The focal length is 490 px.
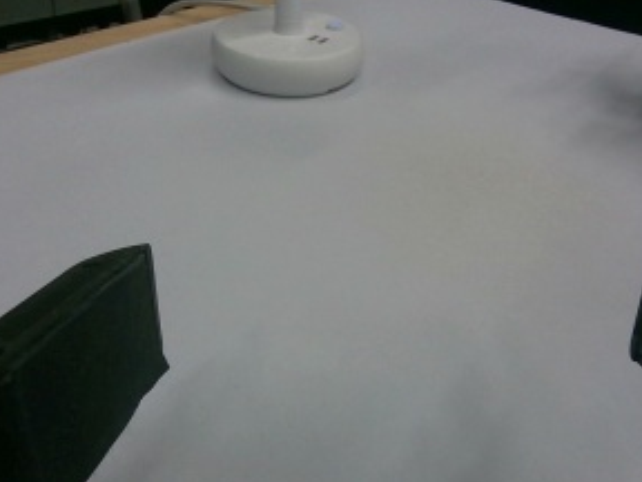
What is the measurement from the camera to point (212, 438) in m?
0.17

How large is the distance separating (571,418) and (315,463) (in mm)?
95

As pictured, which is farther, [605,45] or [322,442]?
[605,45]

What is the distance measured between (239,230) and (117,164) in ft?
0.32

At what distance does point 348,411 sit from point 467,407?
0.04m

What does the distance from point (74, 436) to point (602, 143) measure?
0.36m

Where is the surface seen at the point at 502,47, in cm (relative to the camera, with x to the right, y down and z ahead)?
(17.5, -18.6, 45.7)

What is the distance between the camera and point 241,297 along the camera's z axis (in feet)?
0.70

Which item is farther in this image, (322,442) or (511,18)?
(511,18)

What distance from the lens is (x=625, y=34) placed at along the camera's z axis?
50.2 centimetres

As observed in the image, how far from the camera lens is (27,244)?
235 millimetres

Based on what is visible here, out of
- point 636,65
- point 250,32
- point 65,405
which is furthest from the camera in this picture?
point 636,65

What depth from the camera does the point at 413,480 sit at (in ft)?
0.51

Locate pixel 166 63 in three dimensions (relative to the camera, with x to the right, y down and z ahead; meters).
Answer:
(-0.124, -0.143, 0.398)

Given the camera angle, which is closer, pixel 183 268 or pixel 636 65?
pixel 183 268

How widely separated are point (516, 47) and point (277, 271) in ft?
1.22

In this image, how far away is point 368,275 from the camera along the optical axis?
225 millimetres

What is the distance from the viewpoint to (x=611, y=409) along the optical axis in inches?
6.86

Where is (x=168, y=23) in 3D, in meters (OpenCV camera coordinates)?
(-0.154, -0.220, 0.499)

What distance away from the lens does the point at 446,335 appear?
0.20 meters

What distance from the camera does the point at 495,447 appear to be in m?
0.16

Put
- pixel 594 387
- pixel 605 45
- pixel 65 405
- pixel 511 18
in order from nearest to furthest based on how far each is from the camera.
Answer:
pixel 65 405, pixel 594 387, pixel 605 45, pixel 511 18

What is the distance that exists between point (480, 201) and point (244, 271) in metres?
0.14
